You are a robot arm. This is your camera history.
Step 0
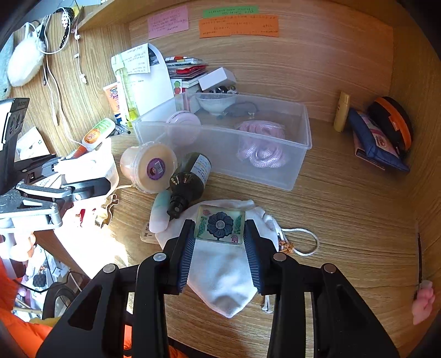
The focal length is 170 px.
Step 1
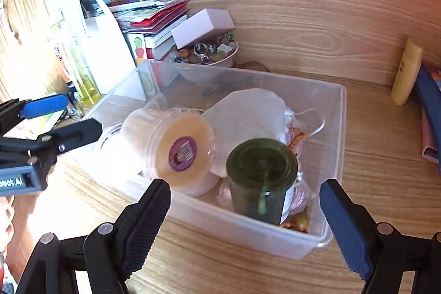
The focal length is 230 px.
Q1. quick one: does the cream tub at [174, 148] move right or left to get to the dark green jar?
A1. right

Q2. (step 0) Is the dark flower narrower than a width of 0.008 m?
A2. no

